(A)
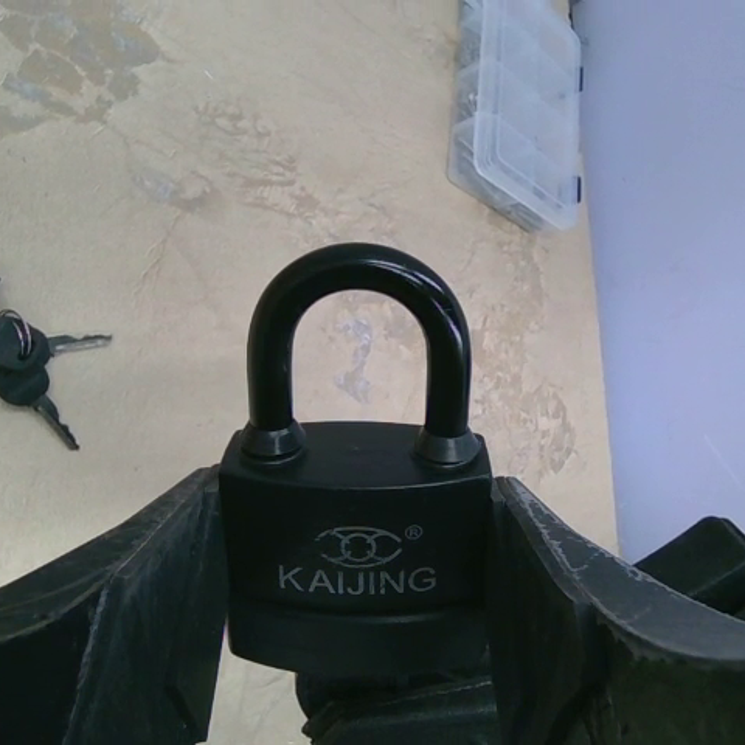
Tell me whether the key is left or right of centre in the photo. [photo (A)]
Left.
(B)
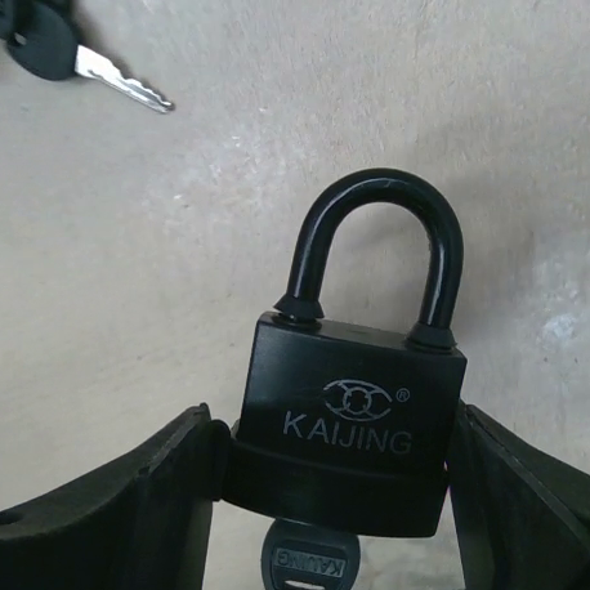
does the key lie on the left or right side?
Left.
